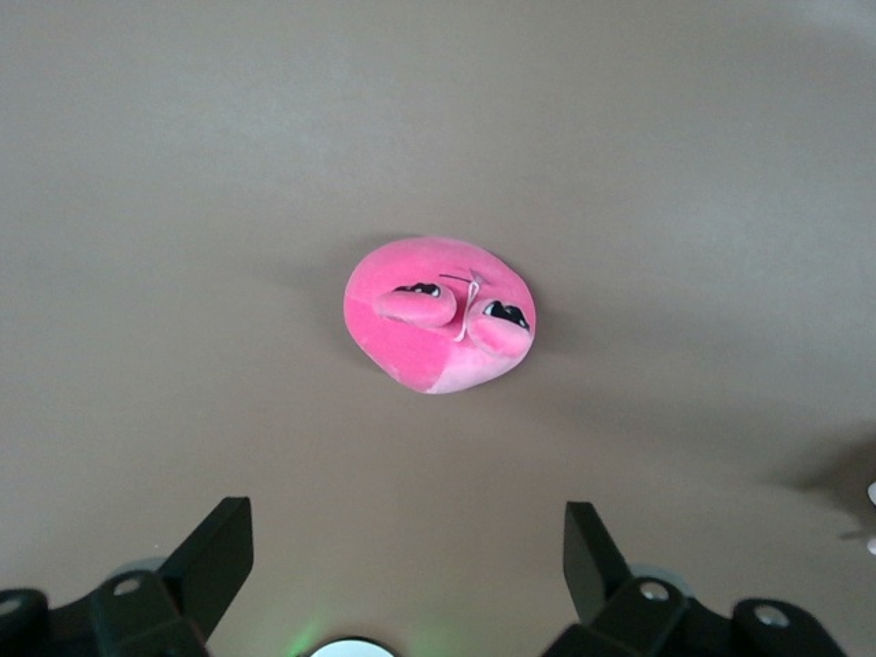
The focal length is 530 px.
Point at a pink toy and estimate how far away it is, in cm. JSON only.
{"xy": [438, 329], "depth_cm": 43.8}
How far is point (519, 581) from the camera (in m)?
0.655
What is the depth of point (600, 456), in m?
0.613
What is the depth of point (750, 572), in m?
0.638
